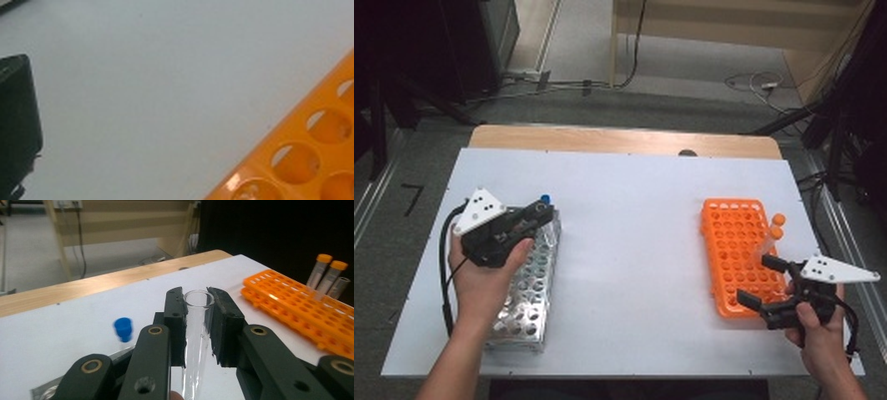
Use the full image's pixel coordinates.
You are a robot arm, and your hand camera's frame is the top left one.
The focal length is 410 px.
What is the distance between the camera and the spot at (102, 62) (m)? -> The camera is 0.30m from the spot at (102, 62).
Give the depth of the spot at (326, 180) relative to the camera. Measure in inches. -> 6in or so.
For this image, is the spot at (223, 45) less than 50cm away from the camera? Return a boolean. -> true
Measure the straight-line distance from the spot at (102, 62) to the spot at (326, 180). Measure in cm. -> My estimate is 20cm.
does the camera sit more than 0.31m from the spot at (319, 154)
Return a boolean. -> false
